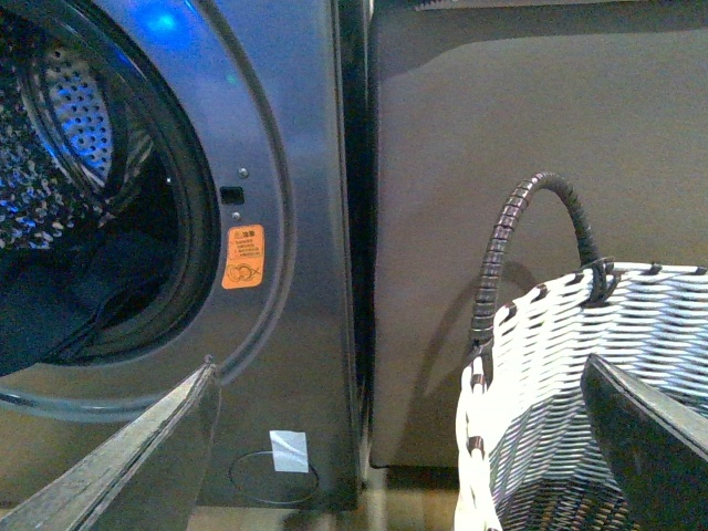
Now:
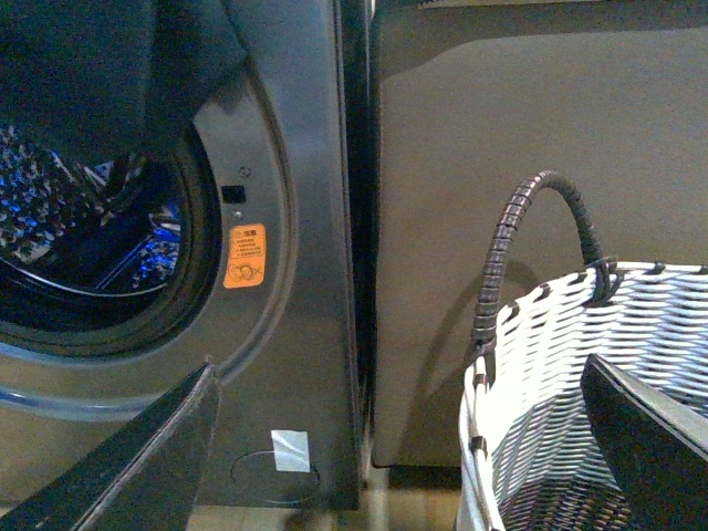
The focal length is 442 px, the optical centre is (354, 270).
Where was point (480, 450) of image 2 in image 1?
[477, 450]
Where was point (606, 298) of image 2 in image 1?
[603, 298]
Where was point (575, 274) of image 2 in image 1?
[572, 275]
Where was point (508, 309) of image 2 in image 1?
[505, 309]
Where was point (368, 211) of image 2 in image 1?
[367, 212]
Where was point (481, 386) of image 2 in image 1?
[479, 386]
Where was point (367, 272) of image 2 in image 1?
[366, 273]
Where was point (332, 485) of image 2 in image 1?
[330, 485]
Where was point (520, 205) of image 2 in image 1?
[517, 206]
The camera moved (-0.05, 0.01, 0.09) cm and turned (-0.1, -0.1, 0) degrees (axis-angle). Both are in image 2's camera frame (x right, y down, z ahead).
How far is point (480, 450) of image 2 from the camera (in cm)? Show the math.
Same point in image 1: (477, 450)
Lens distortion: small
Corrected for the turn = (477, 450) rotated by (0.1, 0.1, 0) degrees = (478, 449)
Shift in x = 478 - 480 = -2 px, too small to triangulate
Depth ≈ 17.8 cm
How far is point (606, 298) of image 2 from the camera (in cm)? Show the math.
Same point in image 1: (603, 298)
Lens distortion: small
Corrected for the turn = (603, 298) rotated by (0.1, 0.1, 0) degrees = (604, 297)
Shift in x = 604 - 606 = -2 px, too small to triangulate
Depth ≈ 30.6 cm
